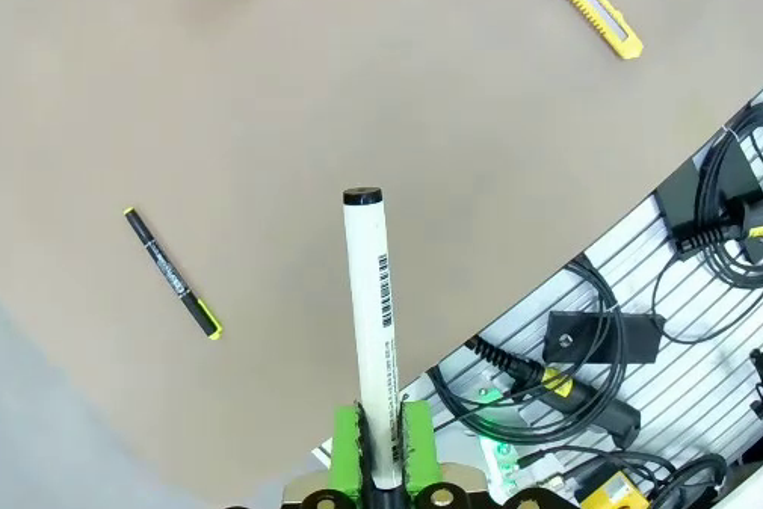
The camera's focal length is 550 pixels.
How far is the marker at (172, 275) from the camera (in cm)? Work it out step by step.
True size: about 13.5 cm
Edge pixels: (125, 212), (219, 338)
Size in the image = sqrt((219 - 125)^2 + (338 - 212)^2) = 157 px
Distance = focal length * true size / size in the image = 550 * 13.5 / 157 = 47.3 cm
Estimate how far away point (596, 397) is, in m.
0.59
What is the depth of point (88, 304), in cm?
46.7
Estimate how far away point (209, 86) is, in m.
0.40
